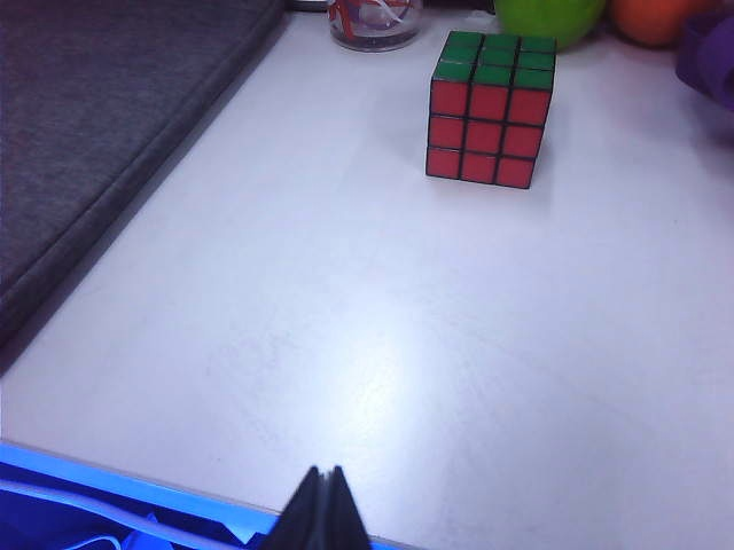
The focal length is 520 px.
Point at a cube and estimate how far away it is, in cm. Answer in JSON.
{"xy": [493, 79], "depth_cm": 25.1}
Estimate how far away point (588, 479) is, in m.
0.176
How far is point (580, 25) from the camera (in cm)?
36.6
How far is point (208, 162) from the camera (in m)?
0.309
